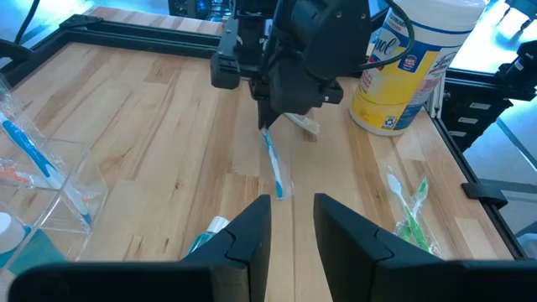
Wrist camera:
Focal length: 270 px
distance from fingertips to the toothbrush at column 54, row 179 (millimetres)? Return JSON.
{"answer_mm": 268}
